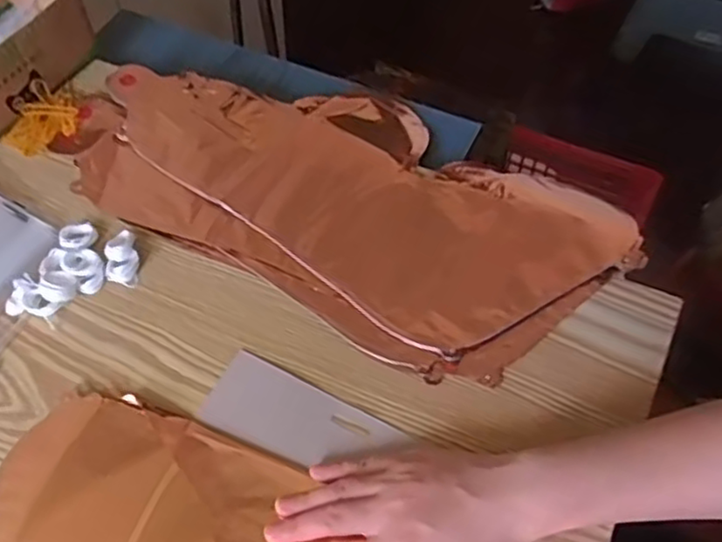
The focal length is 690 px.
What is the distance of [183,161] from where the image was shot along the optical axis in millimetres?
576

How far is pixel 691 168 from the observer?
2015mm

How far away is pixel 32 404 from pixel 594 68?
6.086ft

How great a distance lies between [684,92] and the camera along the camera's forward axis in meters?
1.930

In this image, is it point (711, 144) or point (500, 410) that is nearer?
point (500, 410)

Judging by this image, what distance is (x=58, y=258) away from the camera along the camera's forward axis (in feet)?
1.690

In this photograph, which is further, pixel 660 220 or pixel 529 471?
pixel 660 220

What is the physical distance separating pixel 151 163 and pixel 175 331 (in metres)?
0.162

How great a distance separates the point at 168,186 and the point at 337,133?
0.503 feet

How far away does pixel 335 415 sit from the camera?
46.1cm

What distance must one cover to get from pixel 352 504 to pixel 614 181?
70.0 cm

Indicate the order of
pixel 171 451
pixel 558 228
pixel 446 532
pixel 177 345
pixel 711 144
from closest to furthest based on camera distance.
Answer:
pixel 446 532
pixel 171 451
pixel 177 345
pixel 558 228
pixel 711 144

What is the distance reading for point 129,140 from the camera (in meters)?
0.588

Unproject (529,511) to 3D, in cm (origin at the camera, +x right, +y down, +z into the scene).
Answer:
(9.6, 13.8, 39.5)

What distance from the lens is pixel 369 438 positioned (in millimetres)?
454

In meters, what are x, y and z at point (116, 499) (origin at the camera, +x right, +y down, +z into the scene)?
(-0.155, 0.145, 0.416)

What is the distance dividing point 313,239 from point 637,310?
24.1 cm

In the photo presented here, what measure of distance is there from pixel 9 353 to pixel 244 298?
0.177 metres

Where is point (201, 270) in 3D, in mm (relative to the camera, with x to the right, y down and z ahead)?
(-124, -1, 527)

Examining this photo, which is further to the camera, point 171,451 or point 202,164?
point 202,164

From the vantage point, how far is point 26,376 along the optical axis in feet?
1.544

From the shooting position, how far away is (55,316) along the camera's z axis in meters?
0.497

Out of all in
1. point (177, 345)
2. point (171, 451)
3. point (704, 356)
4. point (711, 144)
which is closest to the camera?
point (171, 451)
